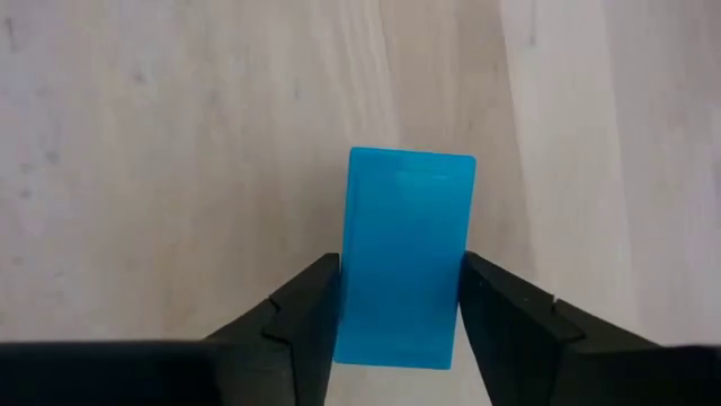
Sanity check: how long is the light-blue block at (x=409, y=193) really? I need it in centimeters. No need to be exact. 6 cm
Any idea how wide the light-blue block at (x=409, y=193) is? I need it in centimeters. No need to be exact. 3 cm
